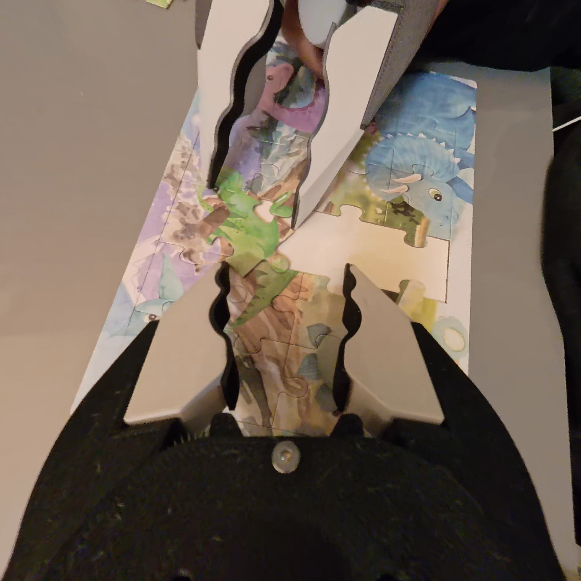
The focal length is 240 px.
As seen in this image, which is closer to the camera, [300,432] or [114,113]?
[300,432]

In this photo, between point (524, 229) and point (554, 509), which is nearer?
point (554, 509)

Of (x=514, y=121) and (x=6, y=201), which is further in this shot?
(x=514, y=121)

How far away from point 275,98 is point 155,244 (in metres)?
0.143

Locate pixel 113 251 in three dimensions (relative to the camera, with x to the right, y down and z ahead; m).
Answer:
(-0.110, -0.024, 0.153)

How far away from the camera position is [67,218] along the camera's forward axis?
155 millimetres

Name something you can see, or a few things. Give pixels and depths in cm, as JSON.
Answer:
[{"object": "white tray", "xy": [387, 251], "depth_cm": 16.4}]

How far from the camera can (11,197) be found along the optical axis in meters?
0.156

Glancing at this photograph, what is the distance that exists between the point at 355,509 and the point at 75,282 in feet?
0.592

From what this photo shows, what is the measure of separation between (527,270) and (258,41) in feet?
0.694

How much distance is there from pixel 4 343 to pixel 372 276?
218 millimetres

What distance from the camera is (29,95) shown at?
175mm

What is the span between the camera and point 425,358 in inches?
3.03

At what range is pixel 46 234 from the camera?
5.99 inches

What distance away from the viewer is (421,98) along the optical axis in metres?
0.196

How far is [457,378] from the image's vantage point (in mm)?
71

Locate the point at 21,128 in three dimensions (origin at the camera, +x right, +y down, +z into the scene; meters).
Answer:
(-0.185, -0.112, 0.168)

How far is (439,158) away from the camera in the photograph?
18.4 centimetres
